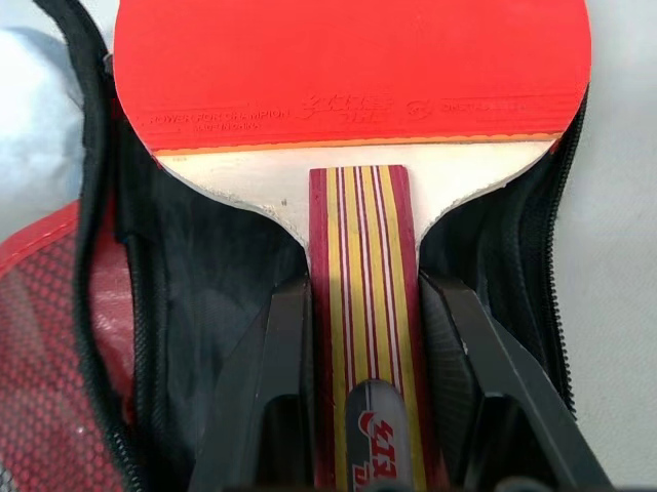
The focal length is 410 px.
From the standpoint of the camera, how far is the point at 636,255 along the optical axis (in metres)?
0.12

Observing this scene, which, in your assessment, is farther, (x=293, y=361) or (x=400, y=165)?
(x=400, y=165)

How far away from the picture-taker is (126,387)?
4.50 inches

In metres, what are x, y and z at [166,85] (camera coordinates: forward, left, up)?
(0.111, 0.043, 0.044)

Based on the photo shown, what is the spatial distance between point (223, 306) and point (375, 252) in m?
0.05

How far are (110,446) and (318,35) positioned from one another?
0.13m

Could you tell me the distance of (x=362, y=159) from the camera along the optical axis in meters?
0.11

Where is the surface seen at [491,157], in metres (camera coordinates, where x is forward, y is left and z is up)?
(0.108, -0.045, 0.024)

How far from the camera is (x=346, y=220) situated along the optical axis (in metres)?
0.10

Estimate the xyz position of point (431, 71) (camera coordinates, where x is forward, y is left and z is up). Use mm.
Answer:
(112, -30, 49)

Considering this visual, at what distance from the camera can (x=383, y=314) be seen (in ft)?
0.27

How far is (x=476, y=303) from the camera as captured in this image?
0.07 m

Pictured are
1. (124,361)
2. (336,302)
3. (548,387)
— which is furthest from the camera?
(124,361)

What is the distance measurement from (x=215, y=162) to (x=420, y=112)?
57mm

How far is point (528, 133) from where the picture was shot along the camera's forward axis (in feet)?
0.36

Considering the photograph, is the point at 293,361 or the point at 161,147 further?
the point at 161,147

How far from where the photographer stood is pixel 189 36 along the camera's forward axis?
4.48 inches

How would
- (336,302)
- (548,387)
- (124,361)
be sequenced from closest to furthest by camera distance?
(548,387), (336,302), (124,361)

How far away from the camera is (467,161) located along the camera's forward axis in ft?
0.35

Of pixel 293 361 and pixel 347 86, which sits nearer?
pixel 293 361

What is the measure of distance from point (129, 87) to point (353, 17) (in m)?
0.07

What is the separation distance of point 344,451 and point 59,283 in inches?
3.99

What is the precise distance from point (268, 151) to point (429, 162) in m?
0.04
